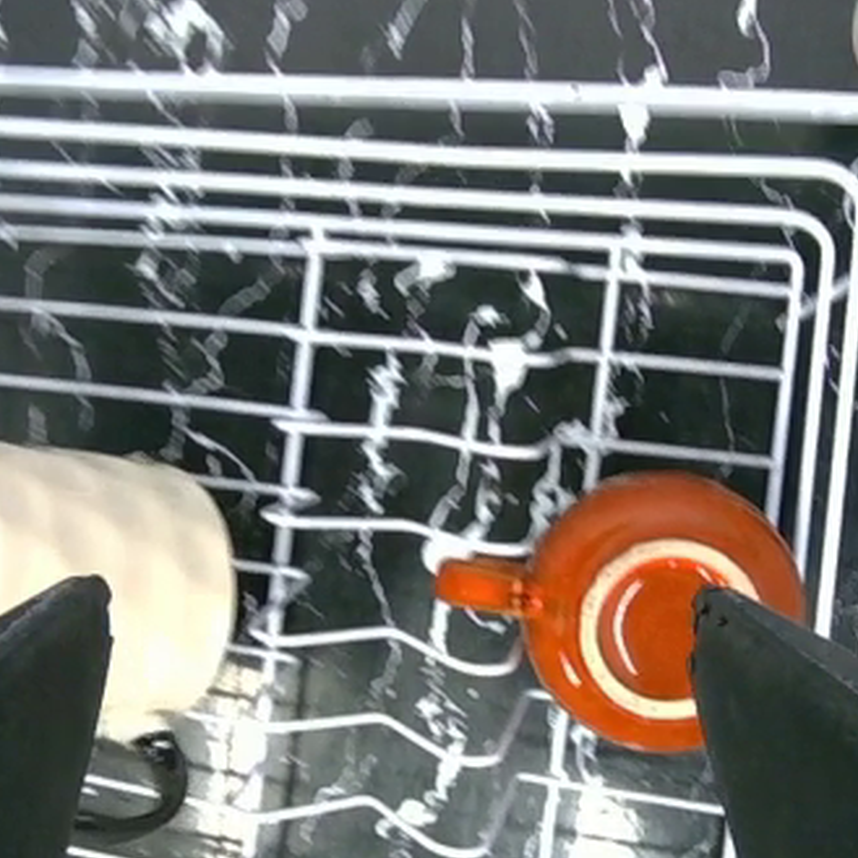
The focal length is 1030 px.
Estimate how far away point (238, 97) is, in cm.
41.6
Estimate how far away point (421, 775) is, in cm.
38.8
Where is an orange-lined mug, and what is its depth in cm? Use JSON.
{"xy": [611, 580], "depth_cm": 28.2}
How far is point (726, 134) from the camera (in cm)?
37.8
